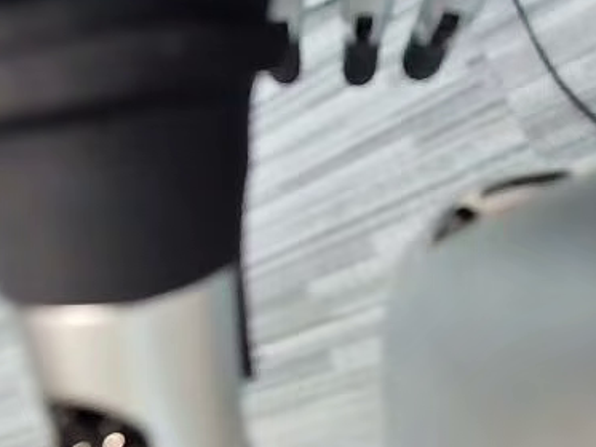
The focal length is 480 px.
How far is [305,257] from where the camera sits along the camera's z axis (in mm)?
742

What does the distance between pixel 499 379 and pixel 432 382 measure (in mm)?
19

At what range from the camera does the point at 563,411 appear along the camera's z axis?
0.333 ft

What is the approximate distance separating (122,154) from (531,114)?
2.212ft

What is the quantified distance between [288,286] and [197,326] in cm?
69.5

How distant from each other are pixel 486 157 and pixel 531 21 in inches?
7.76

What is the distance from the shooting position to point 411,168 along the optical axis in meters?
0.690

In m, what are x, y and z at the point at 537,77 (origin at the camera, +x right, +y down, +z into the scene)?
(0.315, -0.193, 0.625)

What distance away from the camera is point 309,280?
73.3 centimetres

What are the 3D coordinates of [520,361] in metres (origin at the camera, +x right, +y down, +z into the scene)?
(0.049, 0.030, 0.110)

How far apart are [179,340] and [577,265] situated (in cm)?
9.2

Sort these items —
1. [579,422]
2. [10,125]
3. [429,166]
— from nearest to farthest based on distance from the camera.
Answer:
1. [10,125]
2. [579,422]
3. [429,166]

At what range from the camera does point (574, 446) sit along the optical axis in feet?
0.326

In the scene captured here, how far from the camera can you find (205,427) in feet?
0.196

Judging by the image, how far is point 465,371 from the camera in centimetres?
12.0

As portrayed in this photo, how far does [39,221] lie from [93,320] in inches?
0.47

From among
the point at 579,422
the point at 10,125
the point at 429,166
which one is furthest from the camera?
the point at 429,166

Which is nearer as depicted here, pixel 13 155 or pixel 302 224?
pixel 13 155

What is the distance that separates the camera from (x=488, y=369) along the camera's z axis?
11.5 cm

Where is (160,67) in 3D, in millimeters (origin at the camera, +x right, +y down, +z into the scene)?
(-13, -15, 45)

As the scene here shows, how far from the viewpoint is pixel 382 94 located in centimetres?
72.9

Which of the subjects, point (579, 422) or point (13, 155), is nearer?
point (13, 155)

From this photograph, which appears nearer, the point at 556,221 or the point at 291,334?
the point at 556,221
